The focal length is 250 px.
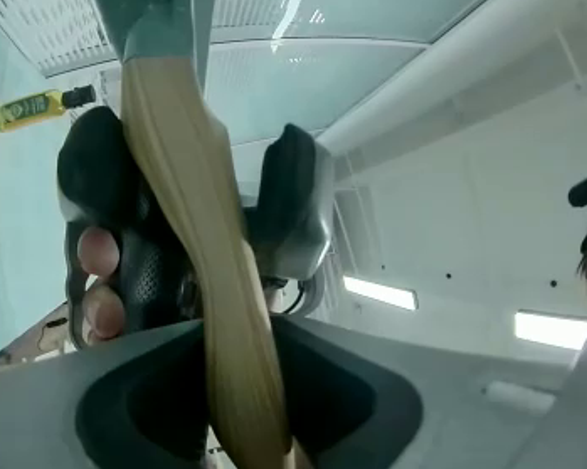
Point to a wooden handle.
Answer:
[195,222]

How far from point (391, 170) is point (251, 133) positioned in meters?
1.81

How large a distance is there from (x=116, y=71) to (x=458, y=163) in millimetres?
2468

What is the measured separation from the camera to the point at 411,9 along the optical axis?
26.83 inches

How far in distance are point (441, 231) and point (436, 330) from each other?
3.884 ft

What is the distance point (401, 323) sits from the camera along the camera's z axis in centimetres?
329.8

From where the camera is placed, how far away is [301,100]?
4.092 ft

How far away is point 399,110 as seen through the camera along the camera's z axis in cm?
190.0

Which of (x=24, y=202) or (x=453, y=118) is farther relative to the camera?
(x=453, y=118)

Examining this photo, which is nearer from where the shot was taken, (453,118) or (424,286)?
(453,118)

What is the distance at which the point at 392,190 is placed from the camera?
2.82 m

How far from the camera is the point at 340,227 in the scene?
12.401 ft

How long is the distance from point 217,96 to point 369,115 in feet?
4.24

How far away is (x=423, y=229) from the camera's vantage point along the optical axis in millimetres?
2624

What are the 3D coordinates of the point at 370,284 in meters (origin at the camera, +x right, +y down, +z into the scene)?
(0.866, 0.569, 2.885)

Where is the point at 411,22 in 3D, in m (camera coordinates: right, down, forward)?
(0.494, -0.788, 0.766)

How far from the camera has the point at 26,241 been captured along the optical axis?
32.8 cm
